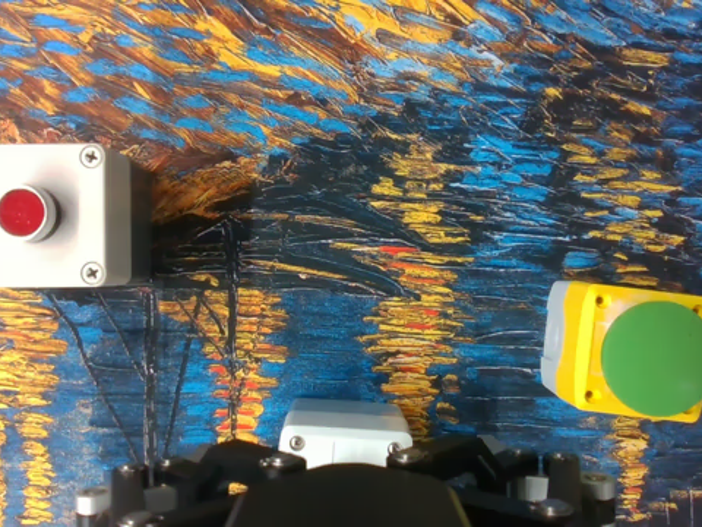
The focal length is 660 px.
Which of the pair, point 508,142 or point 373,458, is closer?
point 373,458

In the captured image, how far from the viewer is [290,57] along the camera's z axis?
42.4cm

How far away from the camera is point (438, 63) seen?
42.5cm

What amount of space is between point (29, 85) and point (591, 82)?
359 mm

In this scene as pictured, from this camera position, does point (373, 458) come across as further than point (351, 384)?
No

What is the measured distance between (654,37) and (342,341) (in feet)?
0.923

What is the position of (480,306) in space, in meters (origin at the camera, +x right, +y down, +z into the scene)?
(0.084, 0.028, 0.426)

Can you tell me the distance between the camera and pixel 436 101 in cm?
42.5

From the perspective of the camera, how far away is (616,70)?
0.425 metres

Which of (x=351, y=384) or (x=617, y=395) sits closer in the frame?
(x=617, y=395)

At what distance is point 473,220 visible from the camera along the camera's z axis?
42.6 cm

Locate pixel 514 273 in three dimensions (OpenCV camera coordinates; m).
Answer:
(0.106, 0.006, 0.426)

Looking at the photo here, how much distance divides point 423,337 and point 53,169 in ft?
0.777

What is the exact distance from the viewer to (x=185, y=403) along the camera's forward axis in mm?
425

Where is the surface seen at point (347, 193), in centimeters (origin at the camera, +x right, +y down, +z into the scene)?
(-0.2, -4.5, 42.5)

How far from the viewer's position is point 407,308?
426mm

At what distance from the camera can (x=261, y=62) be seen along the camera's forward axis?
42.4 centimetres

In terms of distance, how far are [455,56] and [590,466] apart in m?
0.278

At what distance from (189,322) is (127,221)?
8.3 cm

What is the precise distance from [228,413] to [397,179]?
185 millimetres

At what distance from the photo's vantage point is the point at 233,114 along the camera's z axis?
0.424 metres
